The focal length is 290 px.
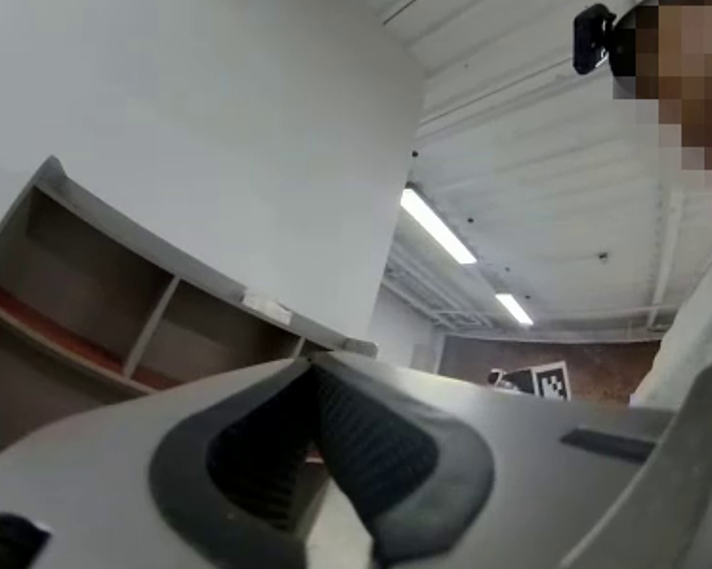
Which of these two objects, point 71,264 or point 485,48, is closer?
point 71,264

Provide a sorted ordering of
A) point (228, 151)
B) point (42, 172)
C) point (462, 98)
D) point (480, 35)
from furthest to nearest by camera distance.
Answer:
point (462, 98) > point (480, 35) > point (228, 151) > point (42, 172)

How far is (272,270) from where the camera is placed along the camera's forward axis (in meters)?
0.75

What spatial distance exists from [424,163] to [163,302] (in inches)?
87.94

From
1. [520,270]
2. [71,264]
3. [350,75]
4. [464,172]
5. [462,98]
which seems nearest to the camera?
[71,264]

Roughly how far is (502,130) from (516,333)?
414.3 centimetres

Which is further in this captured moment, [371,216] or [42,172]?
[371,216]

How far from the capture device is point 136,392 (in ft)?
1.64

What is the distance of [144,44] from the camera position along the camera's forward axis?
43.2 cm

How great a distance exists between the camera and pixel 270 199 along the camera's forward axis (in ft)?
2.41

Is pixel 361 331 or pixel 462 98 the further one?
pixel 462 98

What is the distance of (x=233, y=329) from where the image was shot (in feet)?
2.19

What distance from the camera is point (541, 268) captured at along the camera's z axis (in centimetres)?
326.6

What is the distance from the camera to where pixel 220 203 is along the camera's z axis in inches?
24.90

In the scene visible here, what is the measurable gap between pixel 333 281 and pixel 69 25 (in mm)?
1035

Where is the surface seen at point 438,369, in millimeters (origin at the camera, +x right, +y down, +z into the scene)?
(1585, 1648, 5717)

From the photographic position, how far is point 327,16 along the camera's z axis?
885mm

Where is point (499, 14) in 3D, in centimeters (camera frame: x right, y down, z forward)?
(81.0, -126.8, 101.6)

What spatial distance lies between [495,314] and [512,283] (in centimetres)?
120.0

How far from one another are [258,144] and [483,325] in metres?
5.42

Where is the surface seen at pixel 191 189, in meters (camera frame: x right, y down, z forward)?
(-0.385, -0.214, 0.578)

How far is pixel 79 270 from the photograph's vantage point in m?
0.41

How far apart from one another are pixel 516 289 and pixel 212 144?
168.15 inches
